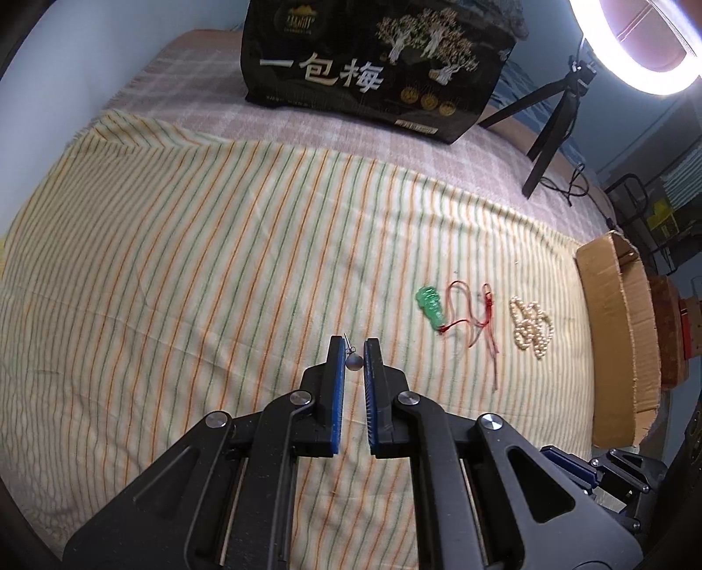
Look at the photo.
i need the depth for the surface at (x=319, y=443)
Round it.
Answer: Approximately 6 cm.
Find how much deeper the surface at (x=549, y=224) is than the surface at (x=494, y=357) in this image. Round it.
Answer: The gap is 9 cm.
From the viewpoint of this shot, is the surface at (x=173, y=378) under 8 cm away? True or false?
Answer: false
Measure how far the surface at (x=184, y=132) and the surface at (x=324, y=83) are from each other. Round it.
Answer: roughly 13 cm
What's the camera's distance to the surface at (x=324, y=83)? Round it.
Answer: The surface at (x=324, y=83) sits about 20 cm away.
